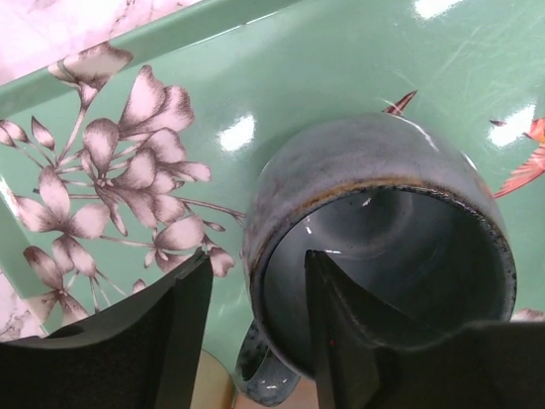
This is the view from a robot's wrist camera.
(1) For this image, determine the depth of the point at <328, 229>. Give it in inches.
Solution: around 7.8 inches
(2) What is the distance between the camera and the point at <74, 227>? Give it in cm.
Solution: around 22.1 centimeters
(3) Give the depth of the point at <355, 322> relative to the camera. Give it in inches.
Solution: around 3.1 inches
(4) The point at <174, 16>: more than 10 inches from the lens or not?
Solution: no
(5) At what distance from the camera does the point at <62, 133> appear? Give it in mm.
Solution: around 201 millimeters
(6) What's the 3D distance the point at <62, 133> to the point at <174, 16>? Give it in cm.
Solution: around 8.7 centimeters
